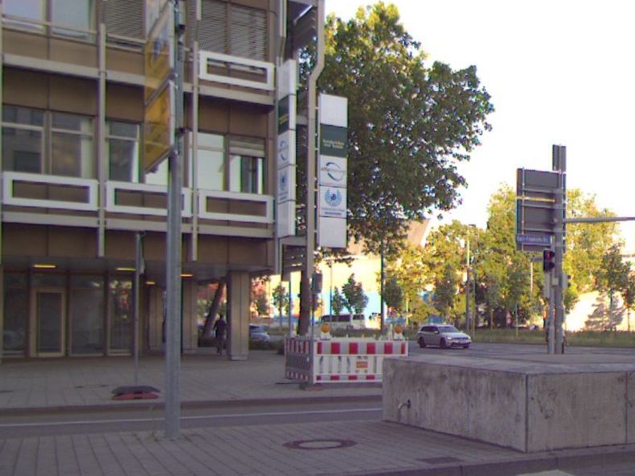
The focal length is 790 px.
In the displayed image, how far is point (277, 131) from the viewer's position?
1008 inches

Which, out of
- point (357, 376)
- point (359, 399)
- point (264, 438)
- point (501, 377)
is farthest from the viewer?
point (357, 376)

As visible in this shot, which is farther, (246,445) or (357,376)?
(357,376)

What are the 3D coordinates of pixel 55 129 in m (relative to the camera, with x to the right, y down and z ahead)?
(-8.18, -3.26, 28.66)

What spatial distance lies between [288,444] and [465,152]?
28.1 metres

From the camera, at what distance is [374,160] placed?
36.3 metres

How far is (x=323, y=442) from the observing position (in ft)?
27.4

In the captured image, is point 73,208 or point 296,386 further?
point 73,208

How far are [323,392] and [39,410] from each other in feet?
16.3

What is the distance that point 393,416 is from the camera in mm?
10205

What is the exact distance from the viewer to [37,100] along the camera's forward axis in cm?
2495

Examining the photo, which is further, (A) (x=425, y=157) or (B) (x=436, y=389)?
(A) (x=425, y=157)

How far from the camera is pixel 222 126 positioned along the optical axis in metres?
26.8

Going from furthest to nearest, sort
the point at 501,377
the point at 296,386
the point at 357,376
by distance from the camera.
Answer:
the point at 357,376 → the point at 296,386 → the point at 501,377

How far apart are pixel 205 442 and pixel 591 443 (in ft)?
12.9

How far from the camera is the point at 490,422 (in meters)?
7.78

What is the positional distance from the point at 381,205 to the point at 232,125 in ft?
74.2

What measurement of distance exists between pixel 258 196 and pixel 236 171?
3.29 metres

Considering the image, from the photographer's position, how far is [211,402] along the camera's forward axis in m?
15.3

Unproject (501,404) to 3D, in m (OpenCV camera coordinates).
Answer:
(1.79, 1.57, 7.57)

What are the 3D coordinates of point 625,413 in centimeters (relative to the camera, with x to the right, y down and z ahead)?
(313, 172, 763)

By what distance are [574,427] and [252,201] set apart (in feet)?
66.2

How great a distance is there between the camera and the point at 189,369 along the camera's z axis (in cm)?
2286
